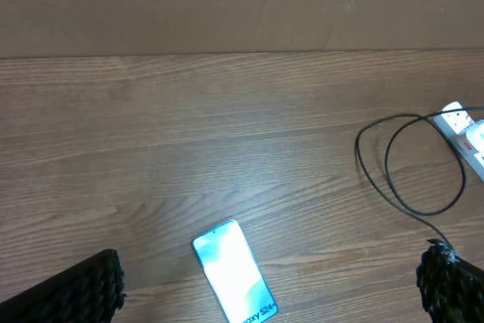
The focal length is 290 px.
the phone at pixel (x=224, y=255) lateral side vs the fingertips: left
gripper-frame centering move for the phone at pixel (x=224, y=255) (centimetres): left by 5.8 and down by 25.2
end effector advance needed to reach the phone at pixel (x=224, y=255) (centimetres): 26.7
